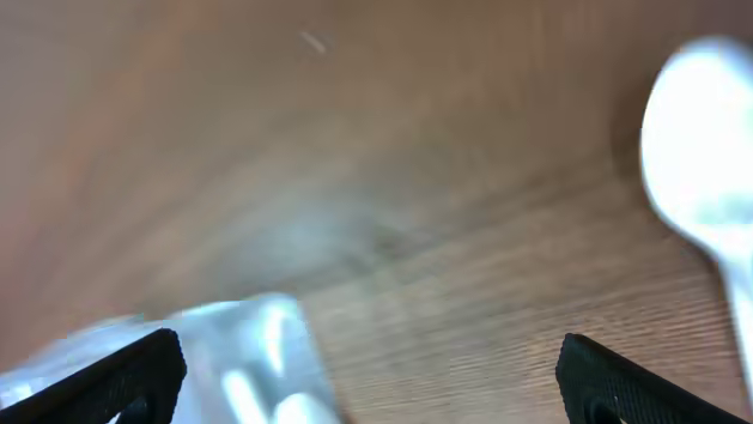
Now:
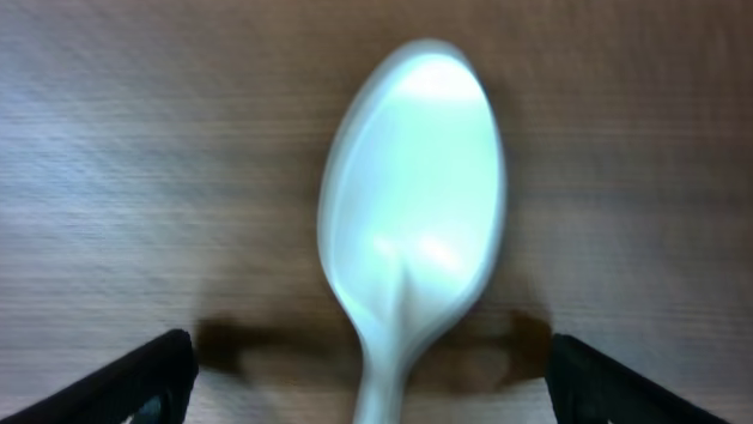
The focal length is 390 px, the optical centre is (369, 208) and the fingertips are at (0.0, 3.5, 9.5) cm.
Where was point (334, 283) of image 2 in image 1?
[675, 222]
